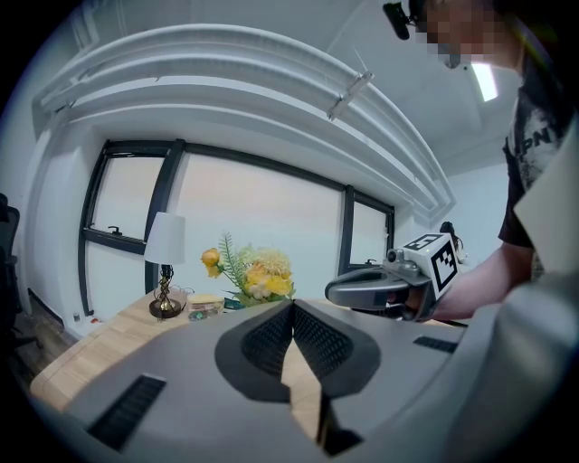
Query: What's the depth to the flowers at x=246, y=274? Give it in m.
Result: Approx. 0.213 metres
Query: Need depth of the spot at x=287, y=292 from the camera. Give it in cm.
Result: Approx. 20.9 centimetres
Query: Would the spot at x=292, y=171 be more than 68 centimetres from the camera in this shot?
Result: Yes
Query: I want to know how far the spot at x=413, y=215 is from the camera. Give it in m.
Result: Approx. 1.421 metres
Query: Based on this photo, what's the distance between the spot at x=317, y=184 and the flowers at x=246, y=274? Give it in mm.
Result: Approx. 1207 millimetres
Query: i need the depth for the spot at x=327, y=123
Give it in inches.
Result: Approx. 32.9 inches
